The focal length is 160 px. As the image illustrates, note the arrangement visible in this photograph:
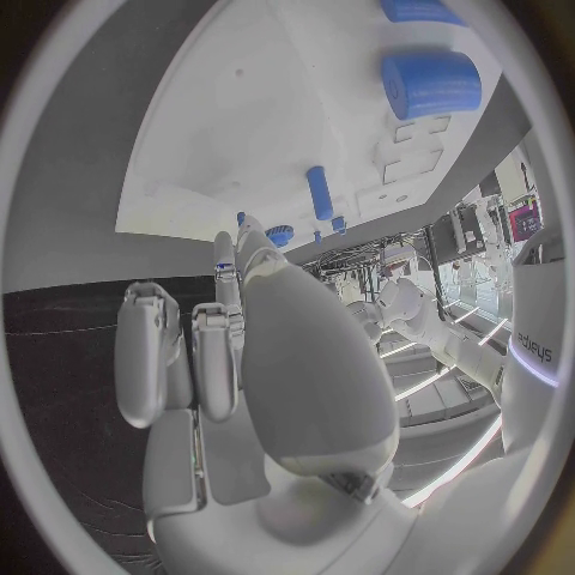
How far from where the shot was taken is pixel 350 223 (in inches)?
12.75

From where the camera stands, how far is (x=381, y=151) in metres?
0.114

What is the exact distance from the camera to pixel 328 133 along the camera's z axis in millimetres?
104

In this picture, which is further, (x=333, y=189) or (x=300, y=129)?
(x=333, y=189)

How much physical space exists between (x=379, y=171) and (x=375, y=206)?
132 millimetres

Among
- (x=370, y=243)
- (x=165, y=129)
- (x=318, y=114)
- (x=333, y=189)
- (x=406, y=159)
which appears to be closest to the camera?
(x=165, y=129)

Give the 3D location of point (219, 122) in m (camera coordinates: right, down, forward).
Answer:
(-0.040, -0.083, 0.078)

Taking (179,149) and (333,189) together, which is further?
(333,189)

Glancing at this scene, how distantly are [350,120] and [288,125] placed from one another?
0.049 m

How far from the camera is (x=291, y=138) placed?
105mm

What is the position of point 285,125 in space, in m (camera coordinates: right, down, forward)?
(0.002, -0.092, 0.093)

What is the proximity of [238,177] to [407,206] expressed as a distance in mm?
352

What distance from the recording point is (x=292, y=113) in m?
0.084

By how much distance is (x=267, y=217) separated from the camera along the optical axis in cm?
22.8

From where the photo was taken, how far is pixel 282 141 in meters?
0.106

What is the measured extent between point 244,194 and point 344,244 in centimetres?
52.9

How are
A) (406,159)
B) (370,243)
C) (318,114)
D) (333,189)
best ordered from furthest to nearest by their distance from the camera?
(370,243), (333,189), (406,159), (318,114)

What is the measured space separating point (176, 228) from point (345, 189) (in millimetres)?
226

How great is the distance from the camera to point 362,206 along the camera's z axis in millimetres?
242

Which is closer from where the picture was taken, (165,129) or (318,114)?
(165,129)

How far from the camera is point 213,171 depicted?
0.116 m

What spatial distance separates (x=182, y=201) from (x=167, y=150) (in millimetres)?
62

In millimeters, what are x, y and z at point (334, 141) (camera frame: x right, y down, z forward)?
(45, -100, 113)
